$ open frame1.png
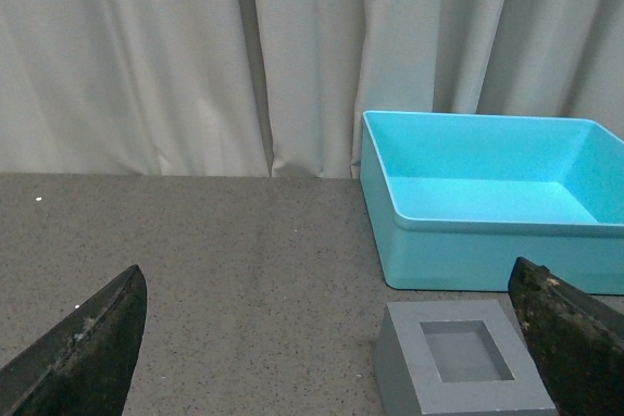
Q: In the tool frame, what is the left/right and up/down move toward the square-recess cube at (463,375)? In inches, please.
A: 4.8 inches right; 7.8 inches down
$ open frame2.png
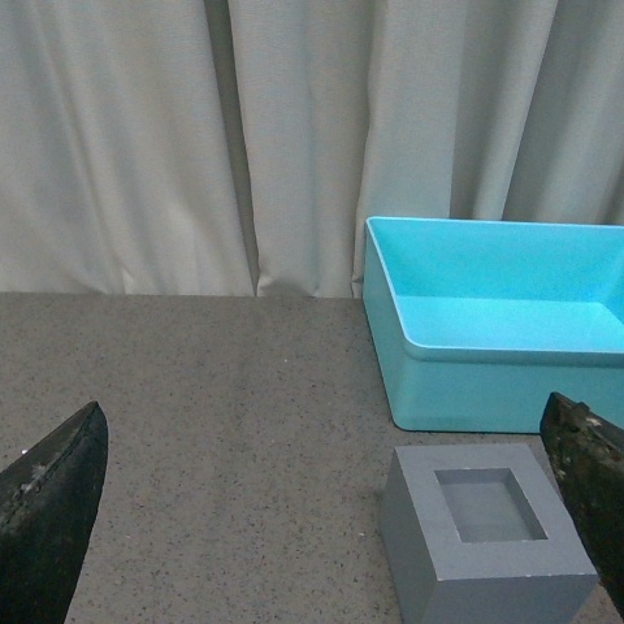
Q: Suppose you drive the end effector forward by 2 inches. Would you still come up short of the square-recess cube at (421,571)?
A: Yes
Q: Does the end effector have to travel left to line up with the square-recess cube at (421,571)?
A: No
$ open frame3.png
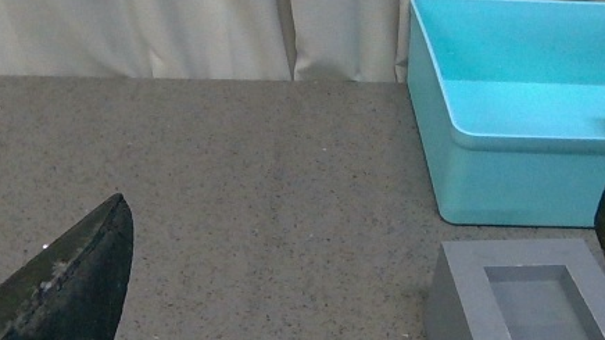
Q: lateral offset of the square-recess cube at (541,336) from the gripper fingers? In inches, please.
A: 4.8 inches right
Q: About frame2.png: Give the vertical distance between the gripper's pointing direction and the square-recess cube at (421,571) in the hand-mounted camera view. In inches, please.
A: 7.9 inches down
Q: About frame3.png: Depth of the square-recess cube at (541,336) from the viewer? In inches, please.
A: 12.1 inches
